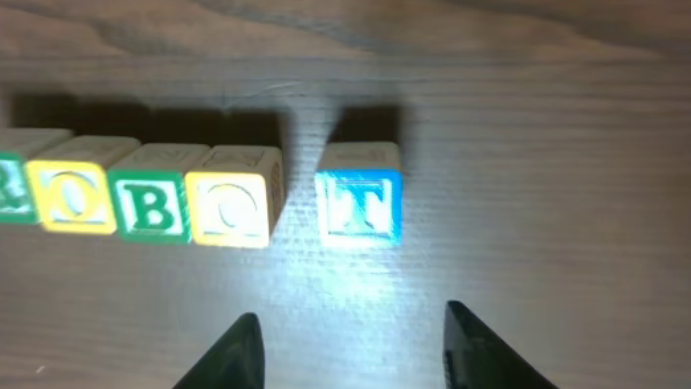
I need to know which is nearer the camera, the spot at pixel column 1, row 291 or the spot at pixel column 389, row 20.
The spot at pixel column 389, row 20.
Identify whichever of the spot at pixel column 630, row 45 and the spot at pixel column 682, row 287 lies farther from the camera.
The spot at pixel column 682, row 287.
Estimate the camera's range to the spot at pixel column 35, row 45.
168 millimeters.
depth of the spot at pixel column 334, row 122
173 millimeters.
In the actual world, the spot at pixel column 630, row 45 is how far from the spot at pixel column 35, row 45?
227 millimeters.
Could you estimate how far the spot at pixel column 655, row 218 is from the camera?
180 millimeters.
